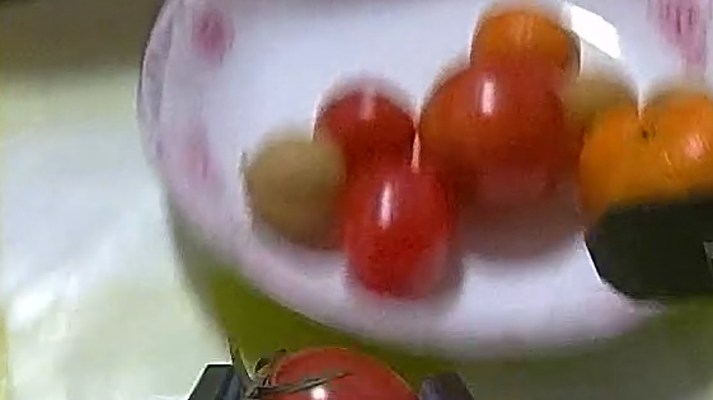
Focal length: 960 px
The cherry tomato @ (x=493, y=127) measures 0.04 meters across.
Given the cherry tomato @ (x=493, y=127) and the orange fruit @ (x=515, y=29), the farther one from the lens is the orange fruit.
